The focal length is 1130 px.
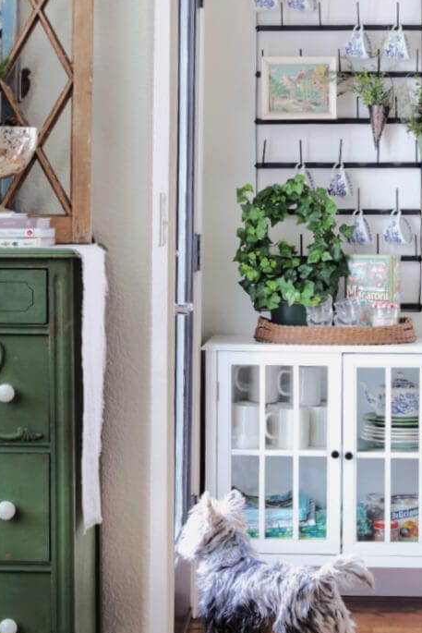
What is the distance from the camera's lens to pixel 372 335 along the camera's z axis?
351 cm

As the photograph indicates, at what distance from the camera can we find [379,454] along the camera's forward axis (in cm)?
353

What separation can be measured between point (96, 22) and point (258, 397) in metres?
1.59

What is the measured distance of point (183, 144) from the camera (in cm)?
333

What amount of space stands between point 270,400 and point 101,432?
133 centimetres

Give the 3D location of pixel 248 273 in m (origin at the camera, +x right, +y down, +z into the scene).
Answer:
(0.12, -0.14, 3.58)

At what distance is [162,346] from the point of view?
2495 mm

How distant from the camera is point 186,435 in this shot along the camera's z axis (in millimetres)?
3455

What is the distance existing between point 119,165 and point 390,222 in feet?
5.55

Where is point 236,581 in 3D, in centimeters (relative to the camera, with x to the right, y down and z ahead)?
(6, 66, 285)

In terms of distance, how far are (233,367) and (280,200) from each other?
0.55 meters

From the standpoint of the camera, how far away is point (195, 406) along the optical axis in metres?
3.52

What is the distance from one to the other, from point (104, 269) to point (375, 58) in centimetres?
187

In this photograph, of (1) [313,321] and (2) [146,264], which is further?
(1) [313,321]

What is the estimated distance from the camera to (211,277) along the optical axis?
387 centimetres

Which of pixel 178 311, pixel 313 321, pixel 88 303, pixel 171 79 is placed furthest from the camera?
pixel 313 321

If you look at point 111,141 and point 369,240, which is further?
point 369,240

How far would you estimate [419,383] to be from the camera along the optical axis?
3528mm

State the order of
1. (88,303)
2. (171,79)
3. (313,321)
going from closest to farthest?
1. (88,303)
2. (171,79)
3. (313,321)

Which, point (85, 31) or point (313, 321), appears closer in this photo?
point (85, 31)

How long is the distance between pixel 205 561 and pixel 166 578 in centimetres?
30

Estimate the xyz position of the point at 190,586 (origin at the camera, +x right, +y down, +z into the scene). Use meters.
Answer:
(-0.06, 0.84, 3.55)

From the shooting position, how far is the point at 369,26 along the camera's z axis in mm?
3782
